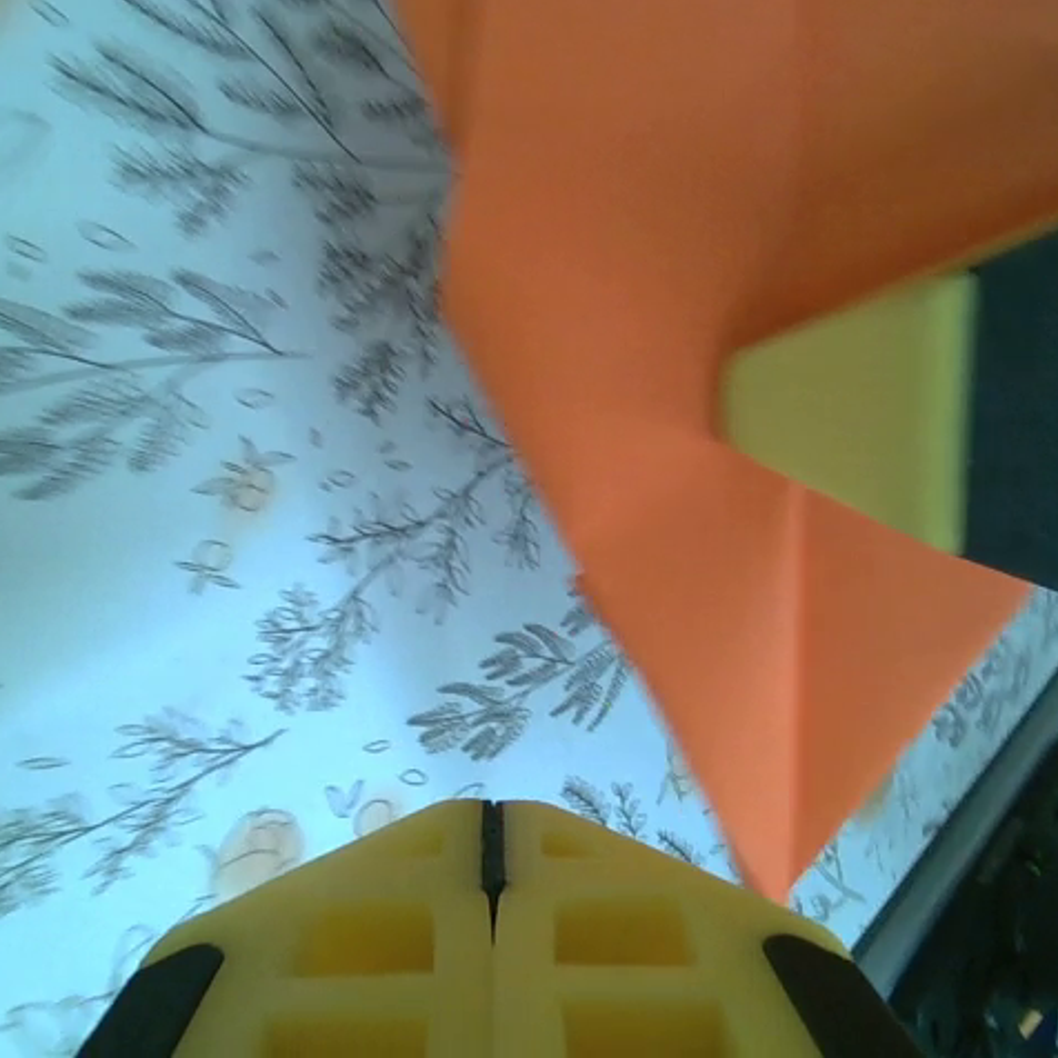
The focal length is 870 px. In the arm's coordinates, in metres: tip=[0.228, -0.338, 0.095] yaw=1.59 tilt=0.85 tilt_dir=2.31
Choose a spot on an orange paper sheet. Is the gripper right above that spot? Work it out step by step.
Orange paper sheet: at (699, 170)
Where the gripper would land: (199, 745)
Error right in the picture: about 0.043 m
Error up in the picture: about 0.088 m
Picture right, in the arm's axes = (cos(yaw), sin(yaw)) = (cos(1.59), sin(1.59)) = (-0.019, 1.000)
Picture up, in the arm's axes = (-sin(yaw), cos(yaw)) = (-1.000, -0.019)
Move = error right * picture right + error up * picture up = 0.043 * (-0.019, 1.000) + 0.088 * (-1.000, -0.019) = (-0.089, 0.041) m
Goal = tip + move = (0.228, -0.338) + (-0.089, 0.041) = (0.139, -0.297) m
Distance to move = sqrt((-0.089)^2 + 0.041^2) = 0.098 m
Lined up (within 0.02 m)? 0.098 >= 0.02, so no
